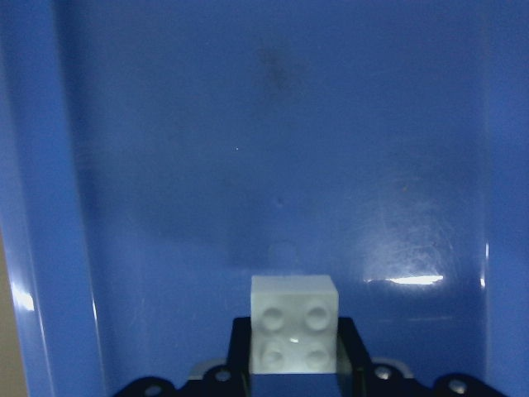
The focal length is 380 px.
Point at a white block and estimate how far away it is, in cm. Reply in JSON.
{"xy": [294, 308], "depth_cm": 14.1}
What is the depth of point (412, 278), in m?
0.20
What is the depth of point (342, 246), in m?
0.20
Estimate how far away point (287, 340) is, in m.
0.14
